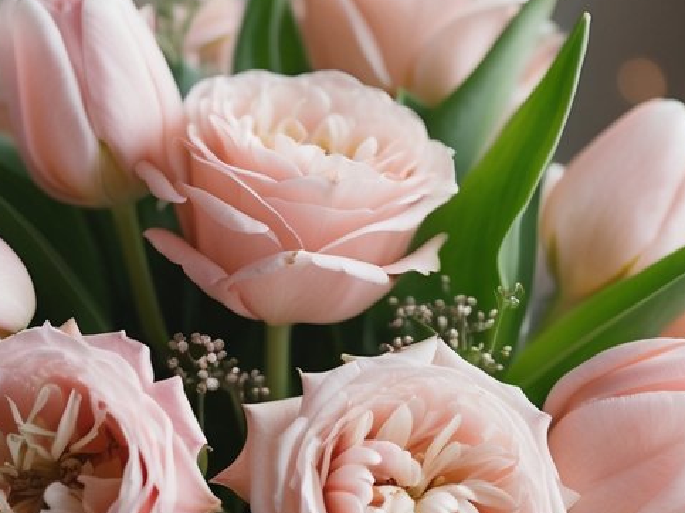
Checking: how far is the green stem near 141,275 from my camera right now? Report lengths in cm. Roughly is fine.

Approximately 64cm.

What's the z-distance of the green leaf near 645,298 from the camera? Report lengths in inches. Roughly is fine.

24in or so.

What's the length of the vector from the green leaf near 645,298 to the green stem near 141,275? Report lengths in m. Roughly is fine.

Straight line: 0.13m.

